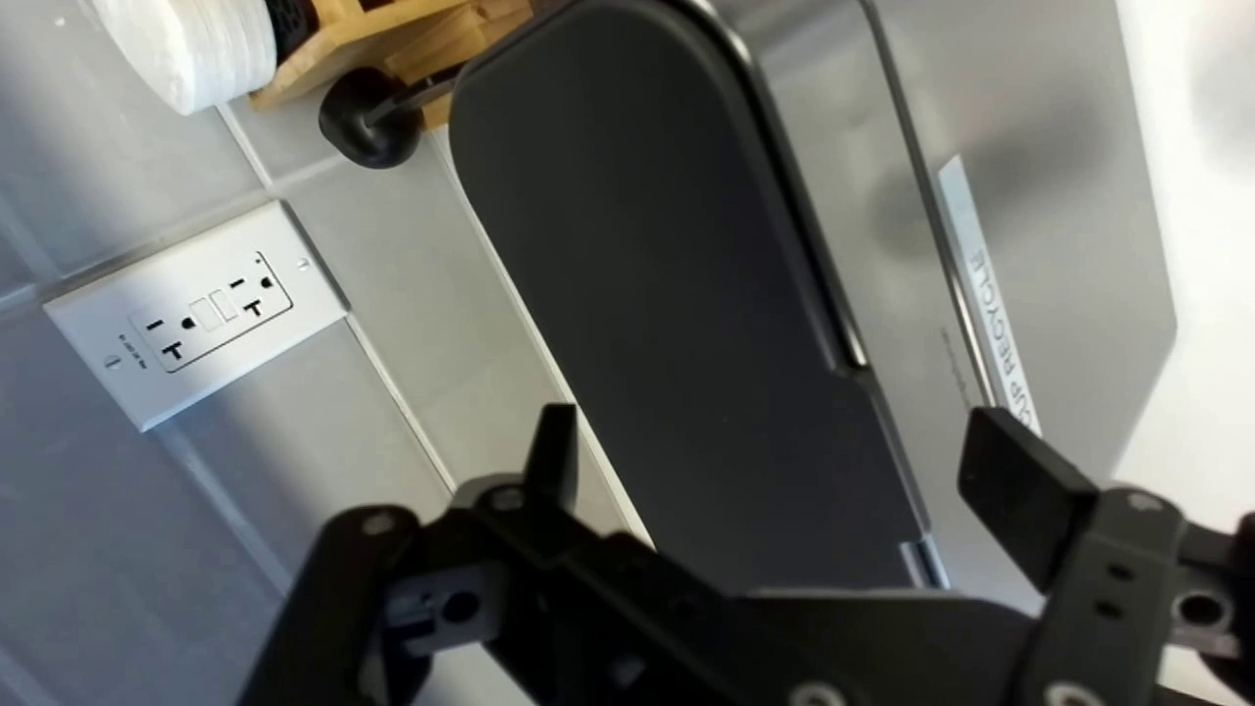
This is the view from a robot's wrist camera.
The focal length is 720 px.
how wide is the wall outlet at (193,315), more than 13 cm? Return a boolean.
false
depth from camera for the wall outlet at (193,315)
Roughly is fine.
35 cm
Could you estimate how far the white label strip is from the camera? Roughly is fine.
19 cm
